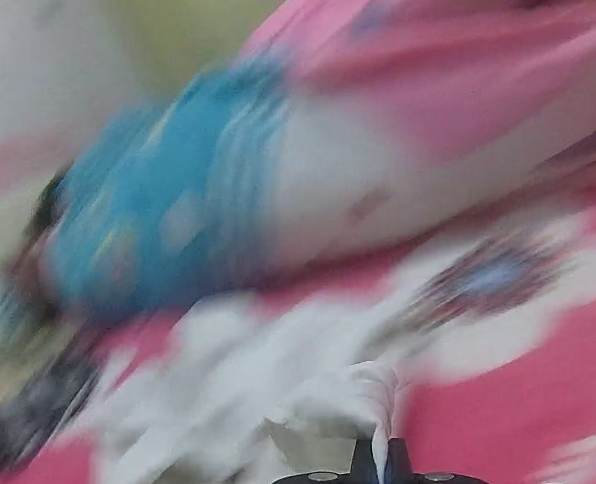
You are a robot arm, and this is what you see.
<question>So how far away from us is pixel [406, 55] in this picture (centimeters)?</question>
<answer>45 centimeters</answer>
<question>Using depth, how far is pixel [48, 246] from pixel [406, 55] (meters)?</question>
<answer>1.03 meters</answer>
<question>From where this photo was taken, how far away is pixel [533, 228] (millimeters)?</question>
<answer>458 millimeters</answer>
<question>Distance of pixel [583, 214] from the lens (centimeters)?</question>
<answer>44 centimeters</answer>
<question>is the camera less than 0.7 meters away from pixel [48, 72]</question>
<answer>no</answer>
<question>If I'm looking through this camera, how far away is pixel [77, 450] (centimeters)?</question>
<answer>53 centimeters</answer>
